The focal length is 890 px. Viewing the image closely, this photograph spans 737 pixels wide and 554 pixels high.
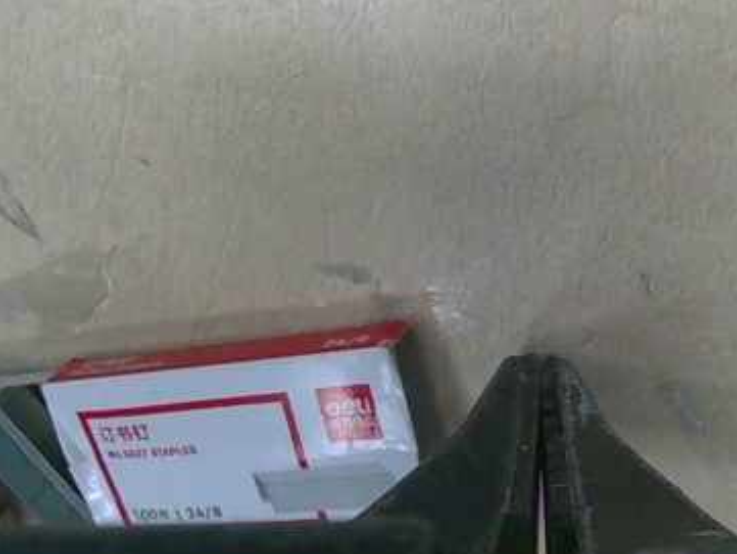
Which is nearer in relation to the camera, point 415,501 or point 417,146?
point 415,501

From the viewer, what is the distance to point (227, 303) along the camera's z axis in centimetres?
16.6

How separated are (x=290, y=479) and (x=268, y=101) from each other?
0.065 metres

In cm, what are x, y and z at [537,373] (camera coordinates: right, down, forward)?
(2.5, 1.4, 13.1)

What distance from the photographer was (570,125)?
13.3cm

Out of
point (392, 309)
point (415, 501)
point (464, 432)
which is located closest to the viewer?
point (415, 501)

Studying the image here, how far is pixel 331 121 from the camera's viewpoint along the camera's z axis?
14.7cm

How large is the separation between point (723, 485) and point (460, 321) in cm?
5.4

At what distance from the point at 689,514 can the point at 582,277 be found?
67mm

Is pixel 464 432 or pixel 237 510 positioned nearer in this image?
pixel 464 432

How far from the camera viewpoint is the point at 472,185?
0.465 ft

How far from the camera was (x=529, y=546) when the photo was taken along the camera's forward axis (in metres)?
0.073

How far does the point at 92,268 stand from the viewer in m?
0.174

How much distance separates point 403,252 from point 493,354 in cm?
2.3

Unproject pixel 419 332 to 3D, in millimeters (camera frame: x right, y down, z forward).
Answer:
(9, 9, 155)

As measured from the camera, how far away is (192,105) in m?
0.154

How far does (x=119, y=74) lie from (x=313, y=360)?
0.057m

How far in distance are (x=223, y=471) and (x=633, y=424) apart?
73 millimetres

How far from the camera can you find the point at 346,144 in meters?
0.147

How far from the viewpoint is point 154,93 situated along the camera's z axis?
15.6 centimetres

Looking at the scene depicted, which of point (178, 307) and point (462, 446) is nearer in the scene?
point (462, 446)

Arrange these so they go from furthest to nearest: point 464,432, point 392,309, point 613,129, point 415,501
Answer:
point 392,309 → point 613,129 → point 464,432 → point 415,501

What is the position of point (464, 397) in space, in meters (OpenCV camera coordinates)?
(0.017, 0.021, 0.156)
